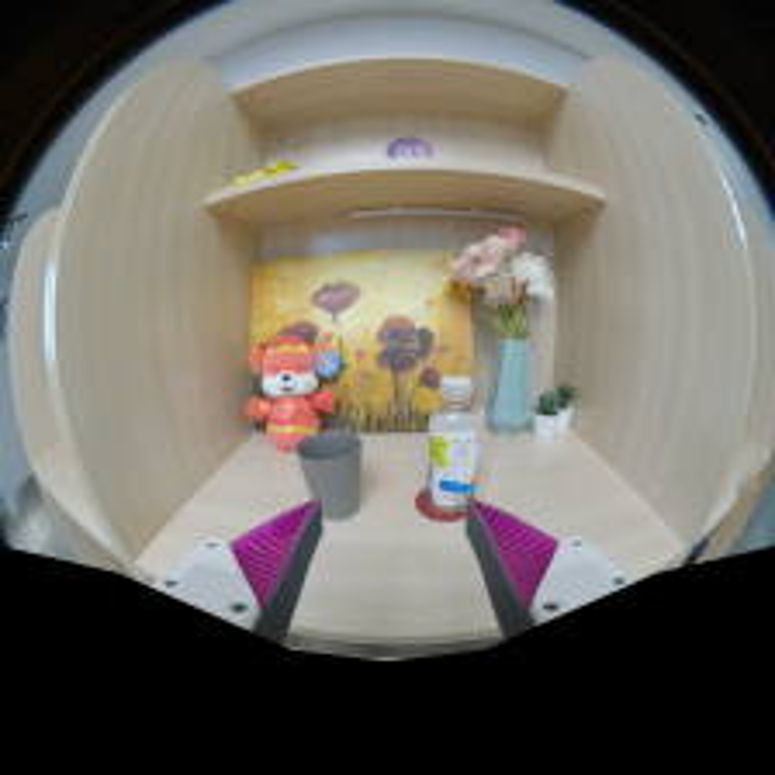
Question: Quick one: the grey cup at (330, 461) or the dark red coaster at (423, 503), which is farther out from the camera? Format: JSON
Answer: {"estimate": "dark red coaster"}

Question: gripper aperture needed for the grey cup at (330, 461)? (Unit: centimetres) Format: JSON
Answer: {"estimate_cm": 6.4}

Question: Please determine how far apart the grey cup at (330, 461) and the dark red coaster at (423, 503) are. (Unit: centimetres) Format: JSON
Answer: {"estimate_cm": 15.7}

